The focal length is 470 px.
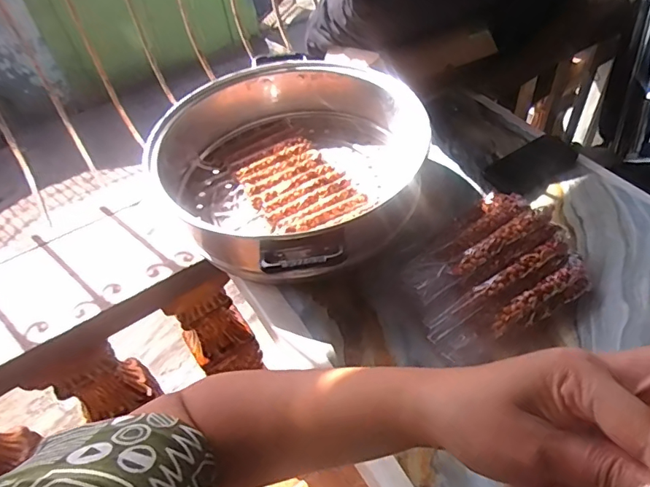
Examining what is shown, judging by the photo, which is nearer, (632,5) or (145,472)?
(145,472)

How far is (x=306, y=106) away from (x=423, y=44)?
0.248 metres

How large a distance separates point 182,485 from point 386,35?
0.752 meters

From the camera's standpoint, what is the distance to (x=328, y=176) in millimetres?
750

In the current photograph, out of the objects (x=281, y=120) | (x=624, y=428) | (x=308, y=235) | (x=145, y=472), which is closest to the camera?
(x=624, y=428)

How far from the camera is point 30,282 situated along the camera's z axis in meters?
0.869

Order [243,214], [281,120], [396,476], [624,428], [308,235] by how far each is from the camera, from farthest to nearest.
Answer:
[281,120] > [243,214] > [308,235] > [396,476] > [624,428]

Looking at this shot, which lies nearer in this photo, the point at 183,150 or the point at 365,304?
the point at 365,304

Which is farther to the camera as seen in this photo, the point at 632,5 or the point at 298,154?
the point at 632,5

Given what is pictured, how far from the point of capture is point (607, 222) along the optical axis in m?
0.669

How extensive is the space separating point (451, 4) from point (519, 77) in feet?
0.875

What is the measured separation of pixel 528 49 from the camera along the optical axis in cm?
90.9

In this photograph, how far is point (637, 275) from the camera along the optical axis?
1.993 feet

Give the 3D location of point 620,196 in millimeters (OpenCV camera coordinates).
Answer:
(467, -74, 693)

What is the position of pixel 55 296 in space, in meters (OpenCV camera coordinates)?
(-0.461, 0.090, 0.877)

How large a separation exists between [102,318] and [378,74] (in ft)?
1.909

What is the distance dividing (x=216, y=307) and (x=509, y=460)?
87.1 centimetres

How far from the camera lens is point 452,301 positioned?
1.875ft

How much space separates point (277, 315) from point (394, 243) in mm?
188

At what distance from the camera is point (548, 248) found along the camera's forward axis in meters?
0.598

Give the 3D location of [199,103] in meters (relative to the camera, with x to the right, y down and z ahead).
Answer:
(-0.197, -0.225, 0.774)

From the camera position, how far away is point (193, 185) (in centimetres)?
79.5

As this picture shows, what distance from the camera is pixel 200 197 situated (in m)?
0.776
